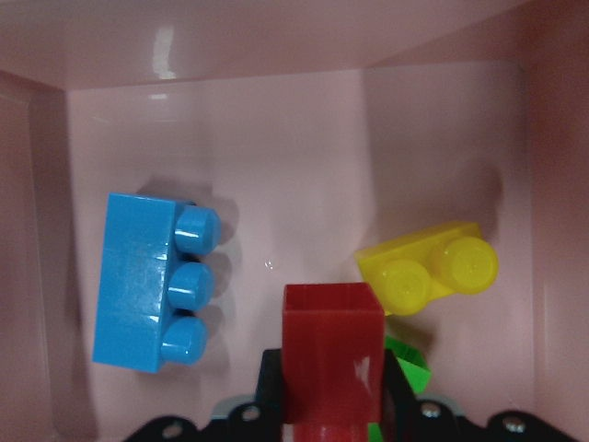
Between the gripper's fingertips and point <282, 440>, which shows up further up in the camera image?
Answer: the gripper's fingertips
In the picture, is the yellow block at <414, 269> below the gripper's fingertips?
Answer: no
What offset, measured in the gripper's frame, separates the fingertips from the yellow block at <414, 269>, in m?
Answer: 0.043 metres to the right, 0.031 metres up, 0.042 metres forward
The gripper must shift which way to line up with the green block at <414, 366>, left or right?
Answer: right
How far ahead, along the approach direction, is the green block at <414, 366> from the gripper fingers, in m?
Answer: 0.064 metres
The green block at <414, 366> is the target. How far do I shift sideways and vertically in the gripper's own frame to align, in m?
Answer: 0.051 metres to the right, 0.026 metres down
